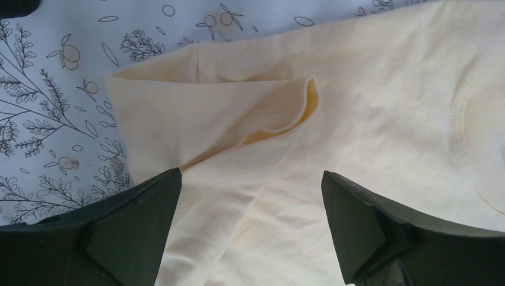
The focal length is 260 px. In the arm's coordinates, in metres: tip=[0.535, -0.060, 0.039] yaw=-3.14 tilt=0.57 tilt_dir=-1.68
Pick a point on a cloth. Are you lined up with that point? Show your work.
Cloth: at (362, 98)
Spot straight below the gripper: (248, 168)
Offset right in the image: about 0.072 m
Offset up in the image: about 0.043 m
Image right, in the arm's axes = (cos(yaw), sin(yaw)) = (cos(-3.14), sin(-3.14)) = (-1.000, -0.002)
Image up, in the arm's axes = (-sin(yaw), cos(yaw)) = (0.002, -1.000)
Move = offset right * image right + offset up * image up = 0.072 * (-1.000, -0.002) + 0.043 * (0.002, -1.000) = (-0.072, -0.043) m
Target = tip + move = (0.535, -0.060) + (-0.072, -0.043) = (0.463, -0.103) m
Distance to move = sqrt((-0.072)^2 + (-0.043)^2) = 0.084 m
Lined up (within 0.02 m)? 0.084 >= 0.02, so no
